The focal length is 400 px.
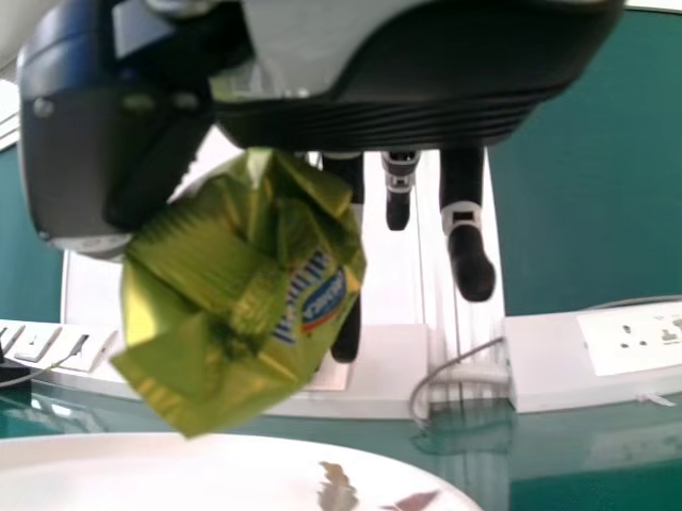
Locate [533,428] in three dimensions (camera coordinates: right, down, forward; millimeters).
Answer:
(163, 167, 348)

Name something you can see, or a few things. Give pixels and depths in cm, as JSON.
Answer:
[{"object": "white socket panel", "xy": [637, 339], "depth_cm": 39.6}]

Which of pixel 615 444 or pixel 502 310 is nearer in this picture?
pixel 615 444

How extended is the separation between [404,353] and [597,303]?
10.41 inches

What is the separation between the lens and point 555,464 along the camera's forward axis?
273 mm

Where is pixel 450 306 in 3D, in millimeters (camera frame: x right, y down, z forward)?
(116, 68, 531)

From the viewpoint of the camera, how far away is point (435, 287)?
54.0 centimetres

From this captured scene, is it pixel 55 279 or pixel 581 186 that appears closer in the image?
pixel 581 186

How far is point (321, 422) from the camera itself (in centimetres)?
42.7

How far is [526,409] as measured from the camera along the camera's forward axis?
1.275 feet

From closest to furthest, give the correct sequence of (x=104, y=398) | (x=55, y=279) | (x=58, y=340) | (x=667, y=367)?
(x=667, y=367) → (x=104, y=398) → (x=58, y=340) → (x=55, y=279)

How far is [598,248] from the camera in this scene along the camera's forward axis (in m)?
0.489

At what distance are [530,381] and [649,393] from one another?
0.136m

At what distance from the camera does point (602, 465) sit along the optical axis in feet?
0.832

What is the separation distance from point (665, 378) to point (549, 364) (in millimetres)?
135

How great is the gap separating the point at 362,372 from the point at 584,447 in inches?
10.14

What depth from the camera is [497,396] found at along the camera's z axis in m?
0.459

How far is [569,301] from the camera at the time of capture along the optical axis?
0.488 meters
